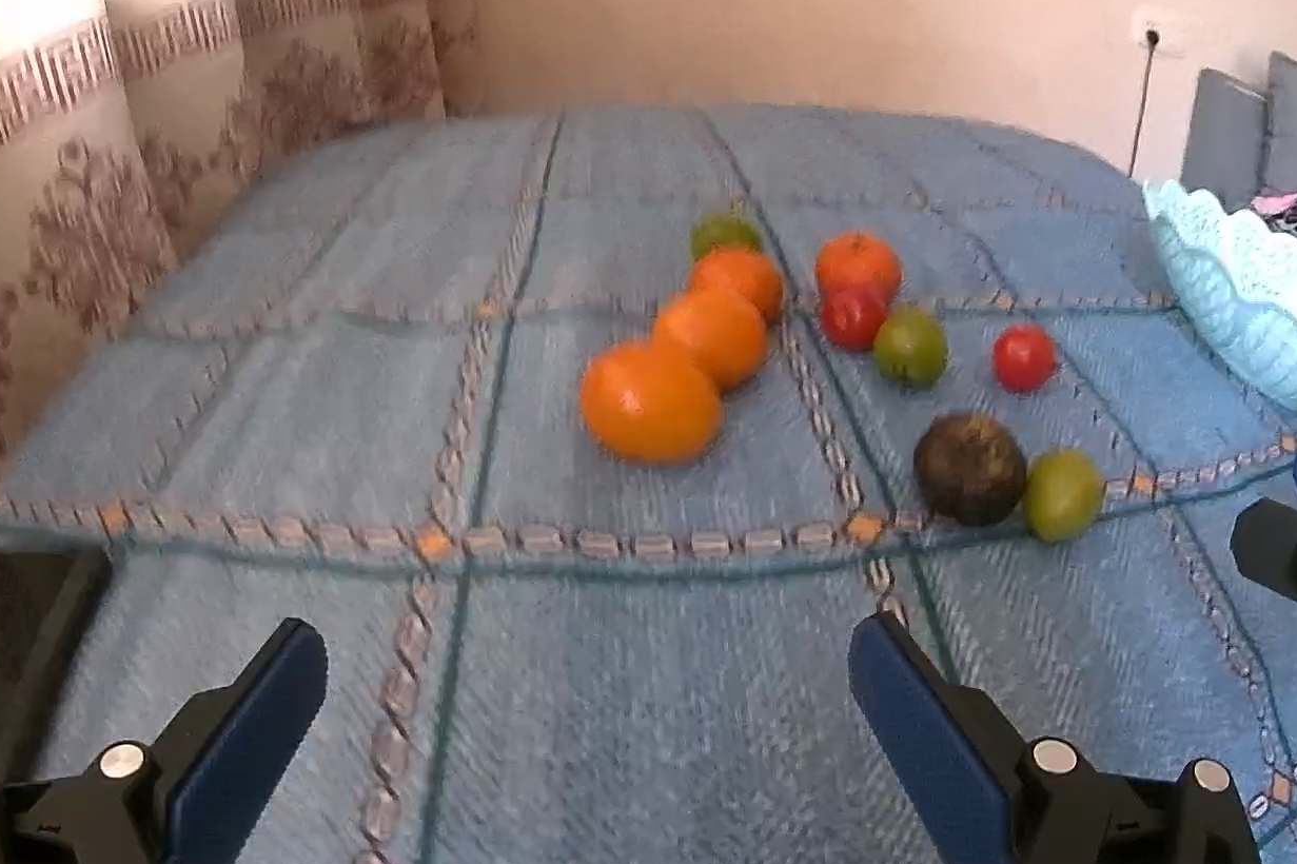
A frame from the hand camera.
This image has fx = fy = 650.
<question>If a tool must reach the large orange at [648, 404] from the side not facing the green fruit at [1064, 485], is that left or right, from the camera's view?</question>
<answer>Left</answer>
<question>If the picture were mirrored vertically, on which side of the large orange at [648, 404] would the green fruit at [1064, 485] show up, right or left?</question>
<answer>Right</answer>
